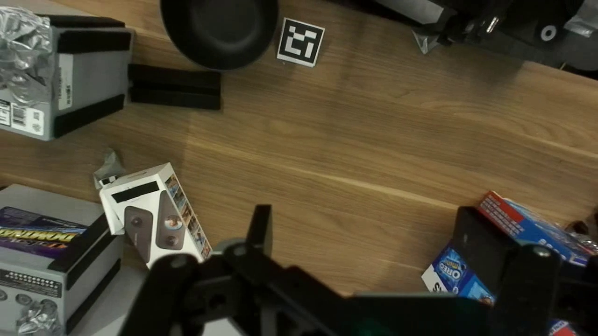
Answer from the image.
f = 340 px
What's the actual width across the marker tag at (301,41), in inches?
about 2.6 in
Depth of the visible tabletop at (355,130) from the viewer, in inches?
about 24.8 in
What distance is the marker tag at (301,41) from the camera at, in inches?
about 22.2 in
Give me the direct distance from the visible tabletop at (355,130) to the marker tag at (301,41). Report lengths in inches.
about 7.2 in
